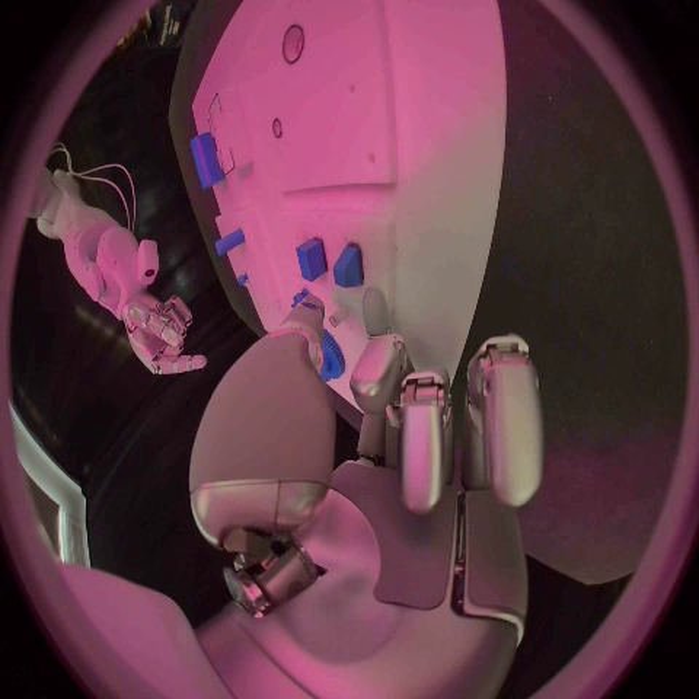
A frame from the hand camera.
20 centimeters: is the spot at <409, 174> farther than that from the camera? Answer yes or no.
no
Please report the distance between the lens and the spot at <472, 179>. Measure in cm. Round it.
7 centimeters
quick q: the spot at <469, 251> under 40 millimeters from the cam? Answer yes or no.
no
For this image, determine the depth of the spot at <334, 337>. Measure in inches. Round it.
8 inches
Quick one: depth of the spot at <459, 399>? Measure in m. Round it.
0.14 meters
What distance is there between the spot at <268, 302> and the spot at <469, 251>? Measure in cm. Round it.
28 centimeters
